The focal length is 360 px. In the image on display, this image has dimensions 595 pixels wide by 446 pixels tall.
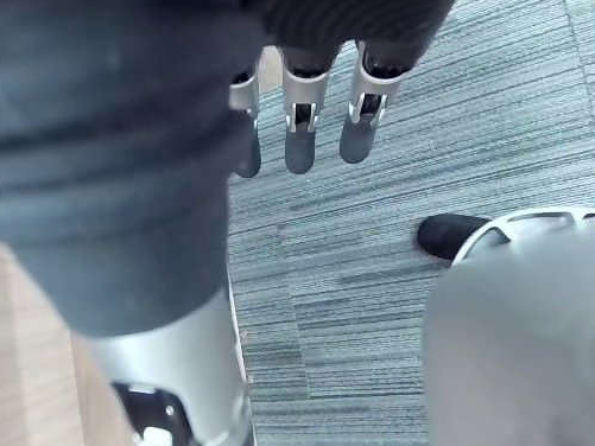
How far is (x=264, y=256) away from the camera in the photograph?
66.8cm

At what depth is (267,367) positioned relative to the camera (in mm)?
652

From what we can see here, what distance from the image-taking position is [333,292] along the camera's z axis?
62.7 cm

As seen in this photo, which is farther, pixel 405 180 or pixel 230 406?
pixel 405 180

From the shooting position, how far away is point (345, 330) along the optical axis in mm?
617

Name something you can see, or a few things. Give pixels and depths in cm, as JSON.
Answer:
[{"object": "grey carpet", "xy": [459, 128], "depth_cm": 58.9}]

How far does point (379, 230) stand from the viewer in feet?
2.008

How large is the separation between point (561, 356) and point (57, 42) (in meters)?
0.166

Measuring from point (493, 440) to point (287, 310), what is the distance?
0.519 meters

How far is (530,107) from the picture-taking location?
0.565 m

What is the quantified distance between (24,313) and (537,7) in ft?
3.188

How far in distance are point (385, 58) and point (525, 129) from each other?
0.558m

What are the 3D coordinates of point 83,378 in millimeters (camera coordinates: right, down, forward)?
(-437, 320, 673)

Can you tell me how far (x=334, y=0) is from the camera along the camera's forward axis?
5.6 cm

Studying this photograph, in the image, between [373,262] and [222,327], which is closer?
[222,327]

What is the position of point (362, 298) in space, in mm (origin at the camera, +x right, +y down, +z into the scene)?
(109, 128, 612)

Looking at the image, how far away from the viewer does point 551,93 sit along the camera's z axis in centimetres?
55.9

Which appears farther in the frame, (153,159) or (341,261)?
(341,261)
